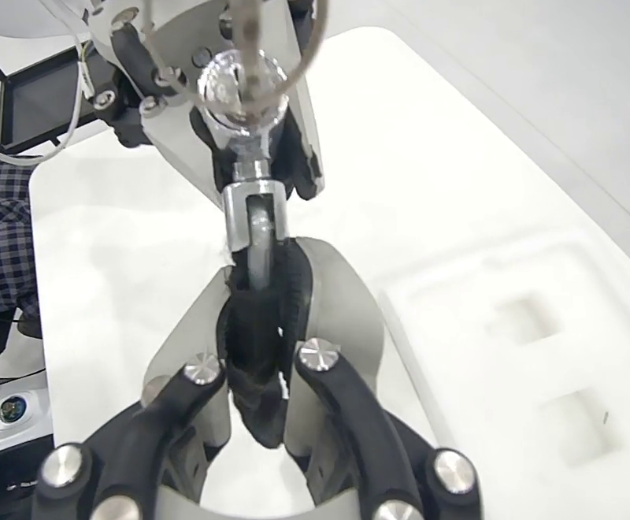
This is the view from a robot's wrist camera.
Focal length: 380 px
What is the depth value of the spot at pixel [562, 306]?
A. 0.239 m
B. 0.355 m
B. 0.355 m
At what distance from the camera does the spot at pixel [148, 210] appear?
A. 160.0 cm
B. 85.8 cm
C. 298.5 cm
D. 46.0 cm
D. 46.0 cm
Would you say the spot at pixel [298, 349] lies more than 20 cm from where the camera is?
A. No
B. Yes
A. No
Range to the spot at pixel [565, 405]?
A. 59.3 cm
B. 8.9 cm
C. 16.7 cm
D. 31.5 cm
D. 31.5 cm
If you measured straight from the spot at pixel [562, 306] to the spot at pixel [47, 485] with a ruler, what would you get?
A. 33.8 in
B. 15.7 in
B. 15.7 in
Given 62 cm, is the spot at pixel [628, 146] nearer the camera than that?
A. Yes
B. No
B. No
